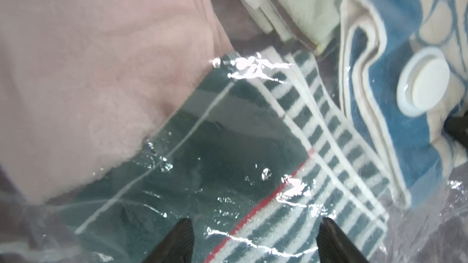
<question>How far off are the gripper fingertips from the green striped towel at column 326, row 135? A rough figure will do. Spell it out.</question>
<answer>Ninety-one millimetres</answer>
